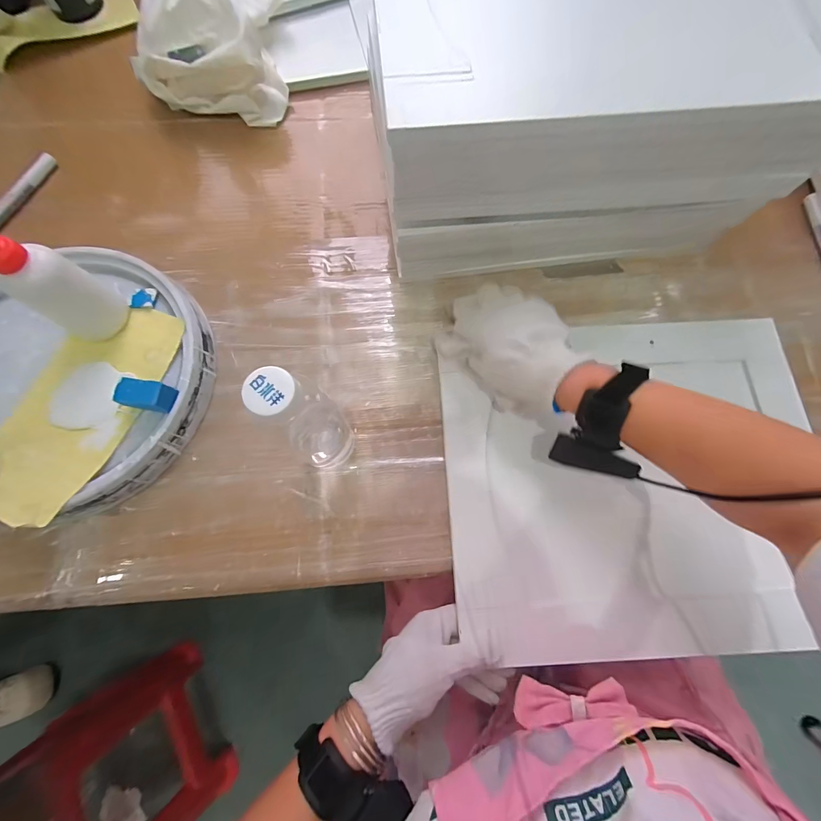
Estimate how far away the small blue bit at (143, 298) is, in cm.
41.1
